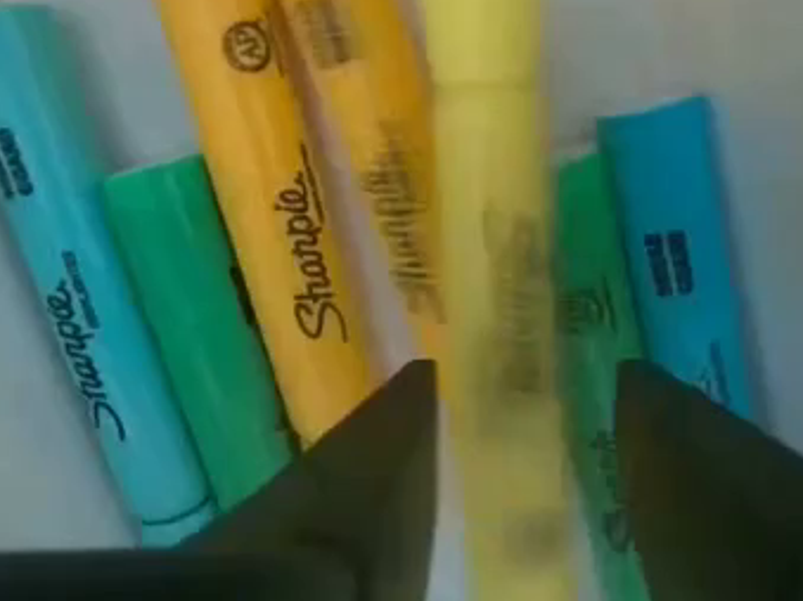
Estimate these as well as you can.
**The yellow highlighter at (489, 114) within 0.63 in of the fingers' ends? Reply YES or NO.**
NO

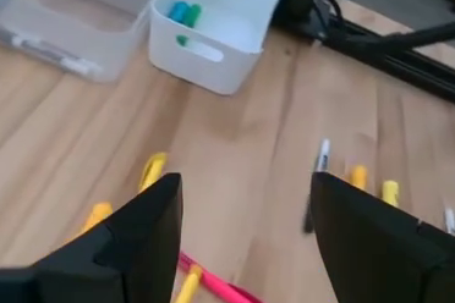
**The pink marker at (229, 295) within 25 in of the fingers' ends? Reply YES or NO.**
YES

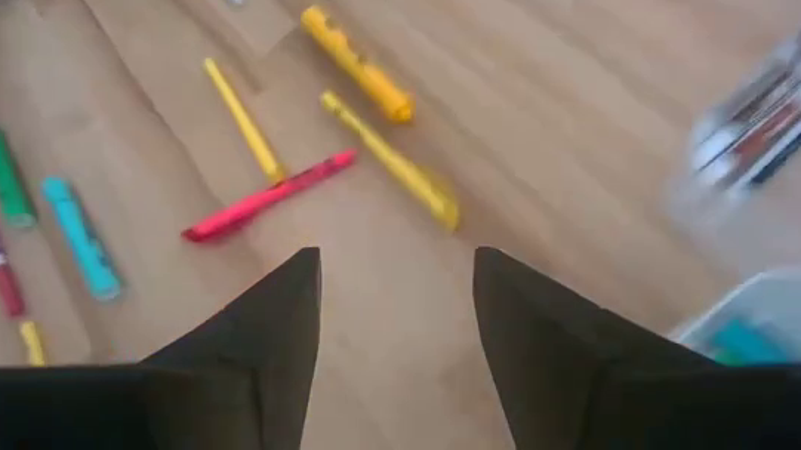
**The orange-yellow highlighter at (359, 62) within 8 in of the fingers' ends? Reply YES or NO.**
NO

